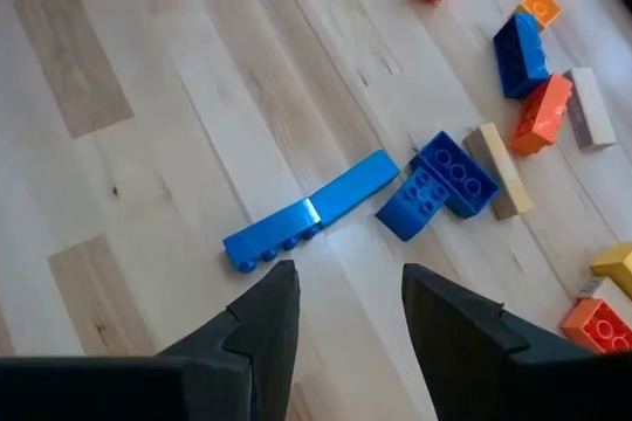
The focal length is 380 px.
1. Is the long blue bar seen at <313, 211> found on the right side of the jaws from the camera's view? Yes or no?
no
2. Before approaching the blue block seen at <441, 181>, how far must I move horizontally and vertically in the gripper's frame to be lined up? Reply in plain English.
The in-plane displacement from the gripper axis to the blue block seen at <441, 181> amounts to 0.083 m to the right and 0.025 m down.
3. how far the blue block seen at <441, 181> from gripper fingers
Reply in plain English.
The straight-line distance between the gripper tips and the blue block seen at <441, 181> is 0.202 m.
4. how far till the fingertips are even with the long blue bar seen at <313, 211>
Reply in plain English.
Looking down the gripper's axis, the fingertips are behind the long blue bar seen at <313, 211> by 0.159 m.
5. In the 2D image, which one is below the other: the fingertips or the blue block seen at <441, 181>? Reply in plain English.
In the 2D image, the fingertips are below the blue block seen at <441, 181>.
